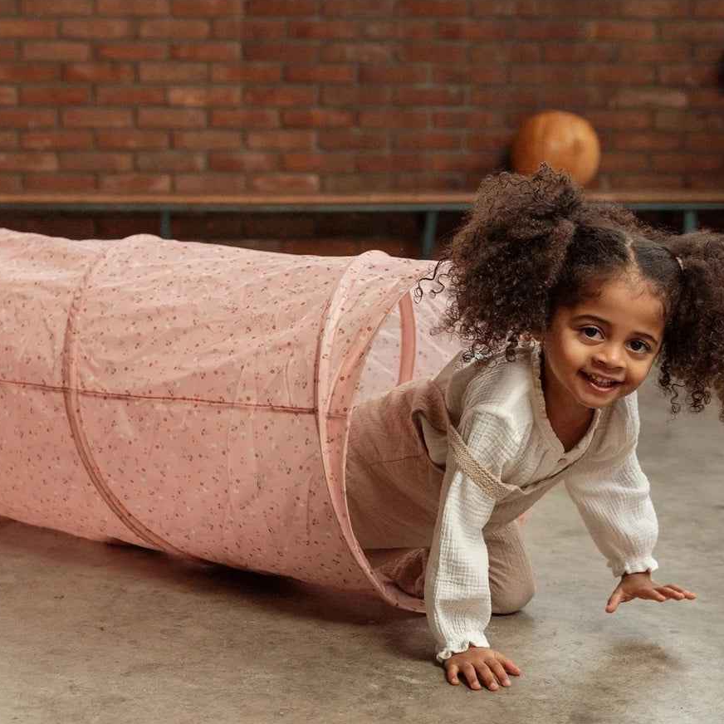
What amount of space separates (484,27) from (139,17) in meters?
1.32

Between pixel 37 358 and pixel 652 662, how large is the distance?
1.03 metres

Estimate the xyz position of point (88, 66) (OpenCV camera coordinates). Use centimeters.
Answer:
(-104, -112, 452)

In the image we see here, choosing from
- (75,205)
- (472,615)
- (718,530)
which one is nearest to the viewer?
(472,615)

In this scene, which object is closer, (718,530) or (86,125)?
(718,530)

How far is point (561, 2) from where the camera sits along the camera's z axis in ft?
15.2

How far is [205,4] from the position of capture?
4.52 m

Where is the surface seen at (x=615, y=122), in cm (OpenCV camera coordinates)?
(101, -95, 477)

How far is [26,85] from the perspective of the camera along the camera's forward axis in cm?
453

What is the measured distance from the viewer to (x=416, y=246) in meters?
4.81

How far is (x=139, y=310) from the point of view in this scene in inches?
73.0

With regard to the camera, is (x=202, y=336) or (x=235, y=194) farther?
(x=235, y=194)

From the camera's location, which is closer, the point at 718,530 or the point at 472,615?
the point at 472,615

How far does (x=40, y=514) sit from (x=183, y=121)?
285cm

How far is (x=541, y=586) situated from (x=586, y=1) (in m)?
3.28

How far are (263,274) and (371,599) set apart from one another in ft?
1.78

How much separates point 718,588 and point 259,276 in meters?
0.90

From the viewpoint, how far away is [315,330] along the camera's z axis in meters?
1.70

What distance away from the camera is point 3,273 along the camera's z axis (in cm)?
204

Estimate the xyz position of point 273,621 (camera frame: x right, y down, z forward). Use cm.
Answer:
(-13, 39, 177)

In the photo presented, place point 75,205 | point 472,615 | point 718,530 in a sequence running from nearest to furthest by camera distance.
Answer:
point 472,615, point 718,530, point 75,205

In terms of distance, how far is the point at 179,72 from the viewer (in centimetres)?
455

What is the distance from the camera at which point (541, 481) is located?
5.64 ft
